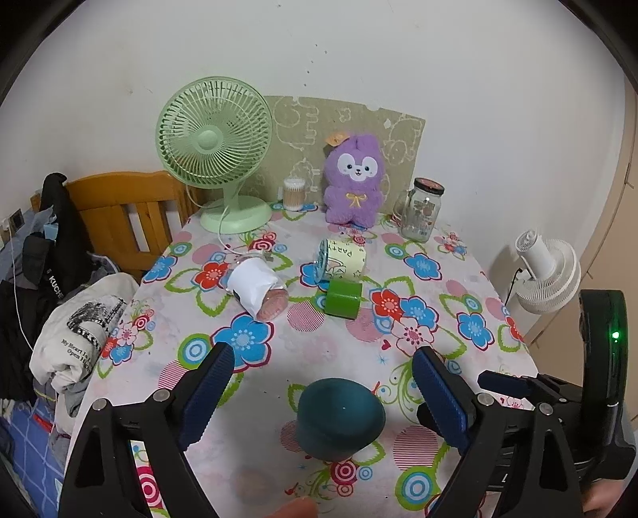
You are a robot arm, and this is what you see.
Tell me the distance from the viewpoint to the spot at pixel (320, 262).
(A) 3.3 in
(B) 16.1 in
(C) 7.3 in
B
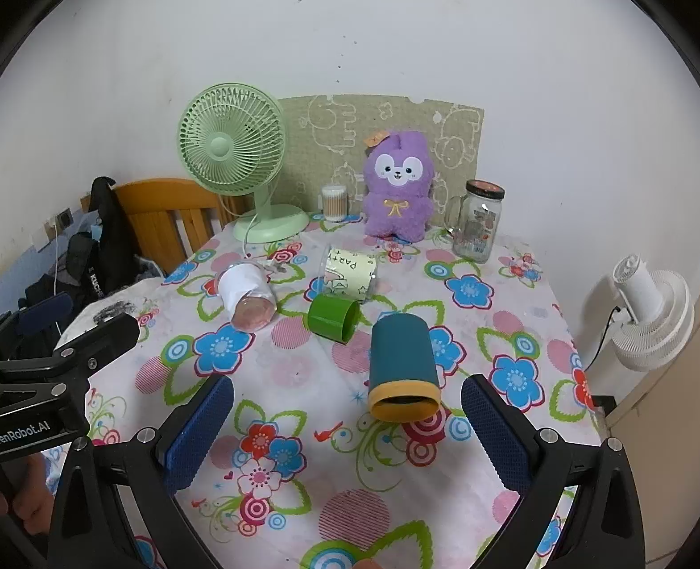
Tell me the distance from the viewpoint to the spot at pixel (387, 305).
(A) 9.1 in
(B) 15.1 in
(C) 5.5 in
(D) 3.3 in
B
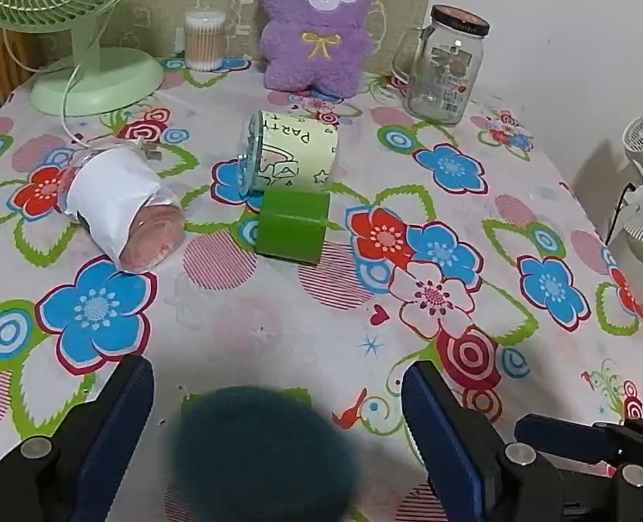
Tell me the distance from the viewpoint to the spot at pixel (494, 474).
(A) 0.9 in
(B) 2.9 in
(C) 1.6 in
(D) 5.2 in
B
